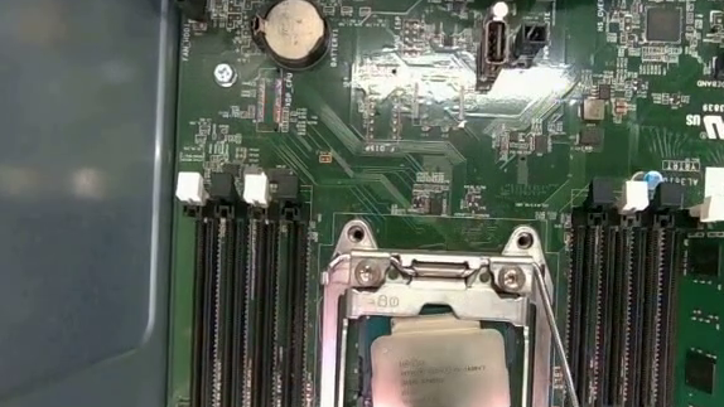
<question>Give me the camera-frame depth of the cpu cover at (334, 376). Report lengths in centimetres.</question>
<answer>16.6 cm</answer>
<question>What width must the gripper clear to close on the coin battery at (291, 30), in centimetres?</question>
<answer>2.2 cm</answer>
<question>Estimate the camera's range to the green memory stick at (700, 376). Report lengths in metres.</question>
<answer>0.148 m</answer>
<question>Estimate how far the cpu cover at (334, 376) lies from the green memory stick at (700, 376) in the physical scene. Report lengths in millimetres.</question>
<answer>113 mm</answer>
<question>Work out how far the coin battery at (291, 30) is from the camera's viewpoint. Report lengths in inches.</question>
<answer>6.4 in</answer>
